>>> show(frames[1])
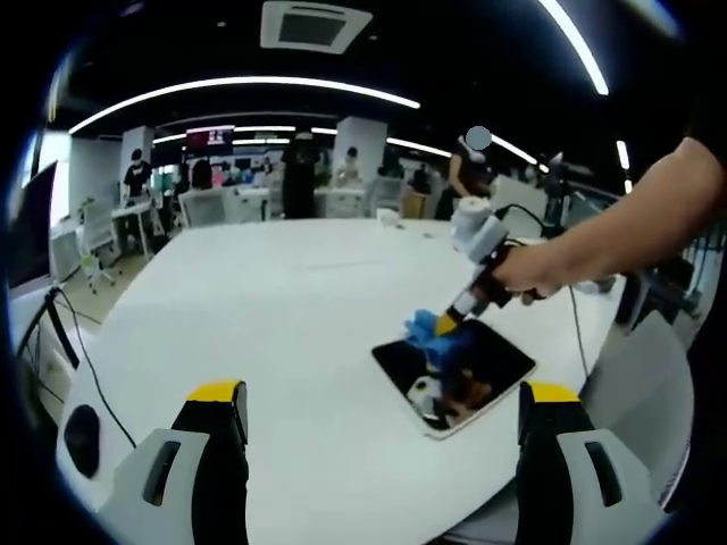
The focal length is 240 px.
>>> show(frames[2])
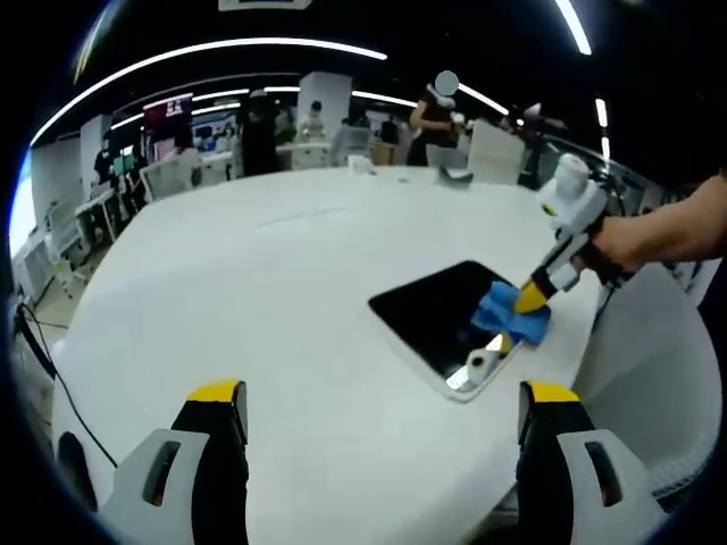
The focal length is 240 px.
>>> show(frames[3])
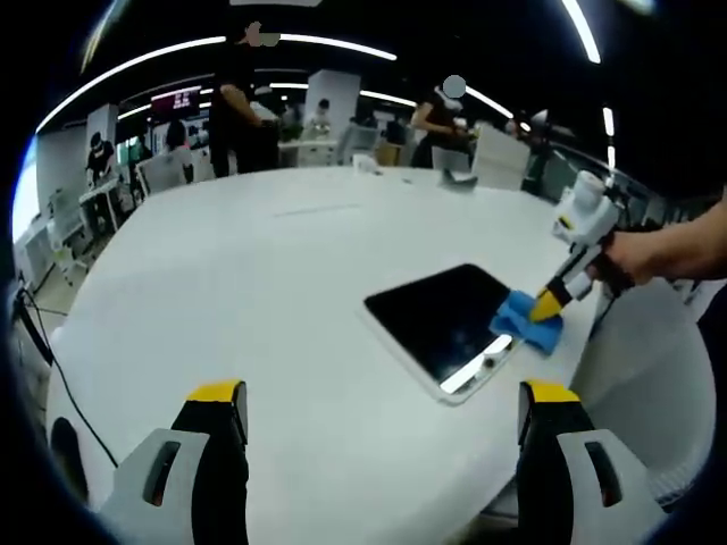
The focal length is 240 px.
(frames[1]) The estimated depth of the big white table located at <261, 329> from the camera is 349 mm.
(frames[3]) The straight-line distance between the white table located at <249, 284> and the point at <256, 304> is 46 mm.
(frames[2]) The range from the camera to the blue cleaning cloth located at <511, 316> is 266 mm.
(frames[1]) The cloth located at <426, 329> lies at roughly 358 mm from the camera.
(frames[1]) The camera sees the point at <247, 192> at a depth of 2492 mm.
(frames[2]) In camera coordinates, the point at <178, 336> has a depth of 208 mm.
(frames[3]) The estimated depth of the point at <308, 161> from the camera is 2617 mm.
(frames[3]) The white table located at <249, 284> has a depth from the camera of 296 mm.
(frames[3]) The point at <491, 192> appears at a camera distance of 1164 mm.
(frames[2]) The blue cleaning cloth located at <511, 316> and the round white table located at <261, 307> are 311 mm apart.
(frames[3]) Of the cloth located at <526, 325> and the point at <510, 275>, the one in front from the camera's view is the cloth located at <526, 325>.
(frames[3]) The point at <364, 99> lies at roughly 4103 mm from the camera.
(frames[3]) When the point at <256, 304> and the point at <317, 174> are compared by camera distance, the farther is the point at <317, 174>.
